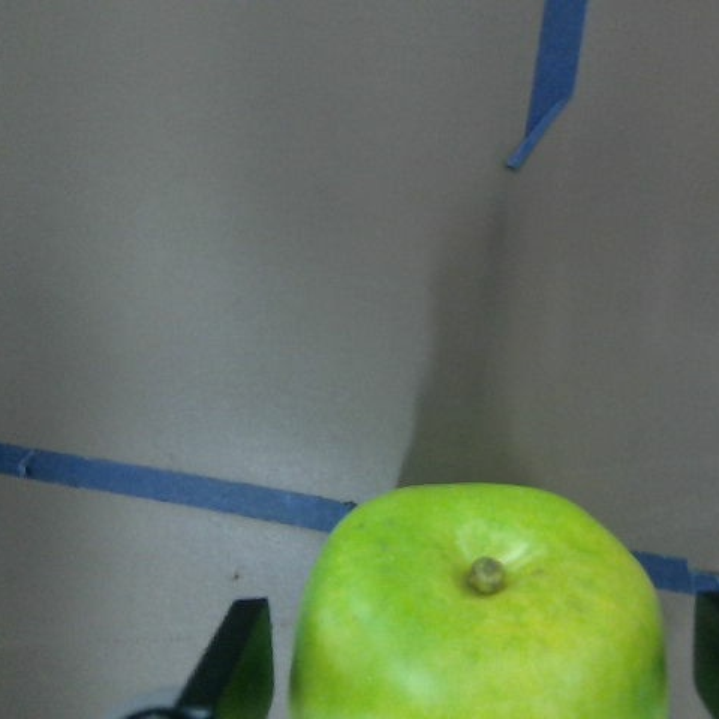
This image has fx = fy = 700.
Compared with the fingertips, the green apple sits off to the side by 0.005 m left.
